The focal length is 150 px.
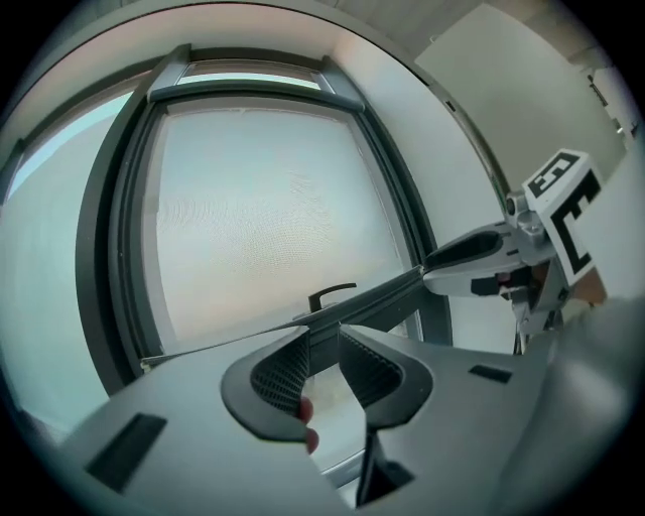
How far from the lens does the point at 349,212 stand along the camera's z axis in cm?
48.2

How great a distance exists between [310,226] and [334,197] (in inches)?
5.45

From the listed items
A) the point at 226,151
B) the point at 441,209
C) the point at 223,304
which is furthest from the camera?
the point at 441,209

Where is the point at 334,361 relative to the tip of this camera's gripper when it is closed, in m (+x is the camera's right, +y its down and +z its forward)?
(0.018, 0.187, 0.194)

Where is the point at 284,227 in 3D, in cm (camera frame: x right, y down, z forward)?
(-9.9, -7.4, 38.5)

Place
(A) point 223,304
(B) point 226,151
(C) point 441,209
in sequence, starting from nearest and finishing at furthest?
(A) point 223,304 < (B) point 226,151 < (C) point 441,209

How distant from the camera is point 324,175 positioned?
18.54 inches

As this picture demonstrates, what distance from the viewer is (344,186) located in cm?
49.7

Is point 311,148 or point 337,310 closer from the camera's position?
point 337,310

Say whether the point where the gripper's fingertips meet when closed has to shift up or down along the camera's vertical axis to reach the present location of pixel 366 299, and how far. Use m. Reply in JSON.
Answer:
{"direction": "down", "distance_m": 0.059}

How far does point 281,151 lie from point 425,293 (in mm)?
690

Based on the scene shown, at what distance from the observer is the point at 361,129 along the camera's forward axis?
0.54 metres

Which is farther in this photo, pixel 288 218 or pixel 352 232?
pixel 352 232

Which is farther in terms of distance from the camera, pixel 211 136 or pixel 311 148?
pixel 311 148

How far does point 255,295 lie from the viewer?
32.6cm

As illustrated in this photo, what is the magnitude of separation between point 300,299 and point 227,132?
22.16 inches

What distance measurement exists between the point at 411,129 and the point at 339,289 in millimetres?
639

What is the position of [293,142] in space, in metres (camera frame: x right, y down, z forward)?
(-0.100, -0.391, 0.450)

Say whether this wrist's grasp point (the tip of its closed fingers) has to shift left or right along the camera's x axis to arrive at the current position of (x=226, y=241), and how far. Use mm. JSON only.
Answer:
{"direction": "left", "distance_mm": 233}

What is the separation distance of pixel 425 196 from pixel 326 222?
0.39 meters

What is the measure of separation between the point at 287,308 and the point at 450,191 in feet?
1.98

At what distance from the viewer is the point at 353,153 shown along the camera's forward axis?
0.56 meters

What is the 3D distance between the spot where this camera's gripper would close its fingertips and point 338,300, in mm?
280

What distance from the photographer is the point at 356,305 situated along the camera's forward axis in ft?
1.16

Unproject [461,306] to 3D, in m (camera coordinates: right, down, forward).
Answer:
(0.493, 0.183, 0.417)

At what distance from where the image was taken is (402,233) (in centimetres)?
50.9

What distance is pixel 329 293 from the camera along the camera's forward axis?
14.66 inches
